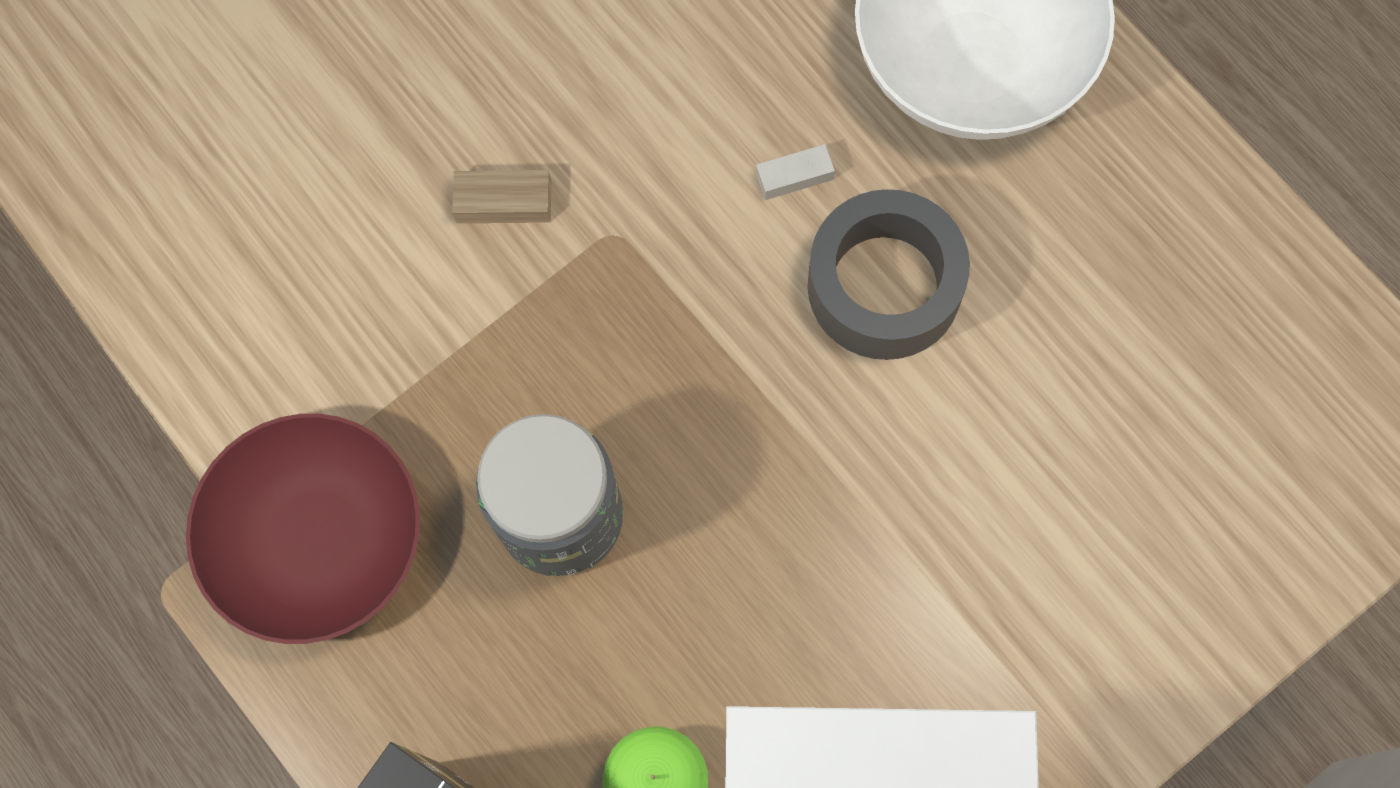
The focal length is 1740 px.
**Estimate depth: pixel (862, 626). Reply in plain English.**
It's about 1.20 m away.

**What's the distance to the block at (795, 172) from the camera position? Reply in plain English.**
It's roughly 1.28 m from the lens.

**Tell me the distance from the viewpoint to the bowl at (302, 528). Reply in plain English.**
I'd estimate 1.23 m.

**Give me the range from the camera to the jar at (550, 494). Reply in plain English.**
Depth: 1.11 m.

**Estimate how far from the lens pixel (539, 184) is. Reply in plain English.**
I'd say 1.28 m.

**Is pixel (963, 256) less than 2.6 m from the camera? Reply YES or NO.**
YES

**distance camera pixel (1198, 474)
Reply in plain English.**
Somewhere near 1.23 m.

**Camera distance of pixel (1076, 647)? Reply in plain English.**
Estimated at 1.19 m.

